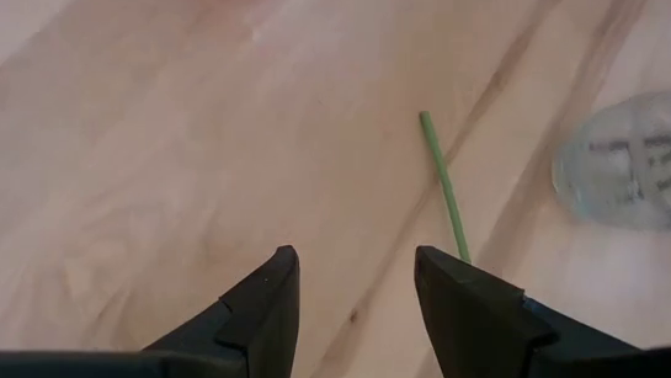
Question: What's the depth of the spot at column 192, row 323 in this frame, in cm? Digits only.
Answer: 6.4

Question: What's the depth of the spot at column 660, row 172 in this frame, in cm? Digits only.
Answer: 19.9

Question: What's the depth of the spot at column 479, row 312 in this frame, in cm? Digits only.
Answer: 7.0

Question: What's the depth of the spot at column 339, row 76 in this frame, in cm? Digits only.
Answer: 20.9

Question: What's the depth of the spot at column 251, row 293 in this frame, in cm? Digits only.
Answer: 7.4

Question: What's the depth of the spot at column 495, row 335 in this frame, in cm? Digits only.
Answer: 6.5

